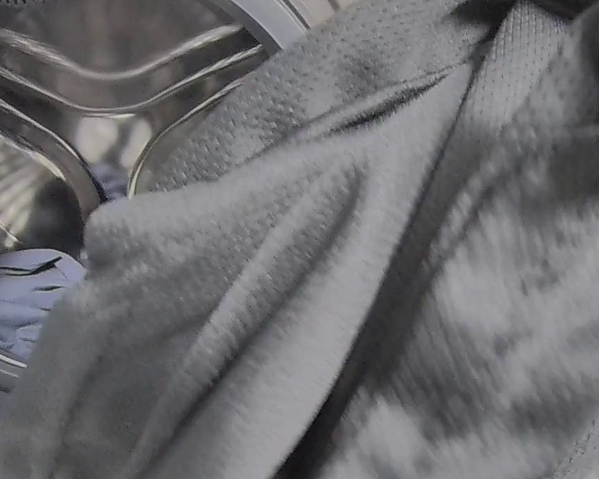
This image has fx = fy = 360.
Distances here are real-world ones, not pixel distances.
Operator: distance between pixel (42, 200) and pixel (195, 72)? Reply in plain English.
Robot: That's roughly 23.5 cm.
Operator: What's the range from the camera to pixel (42, 200)? Reply in plain English.
Robot: 41.1 cm, roughly.
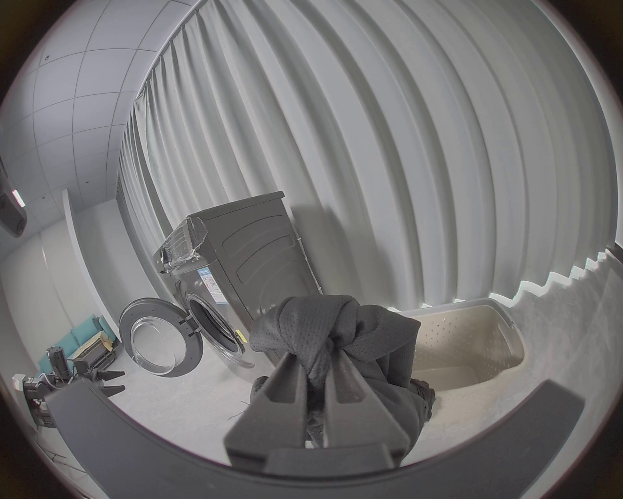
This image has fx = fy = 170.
Operator: distance between pixel (182, 369) and pixel (228, 209)? Reply in plain English.
Robot: That's roughly 88.2 cm.
Operator: What's the range from the camera to pixel (412, 280)? Reply in plain English.
Robot: 73.7 cm, roughly.
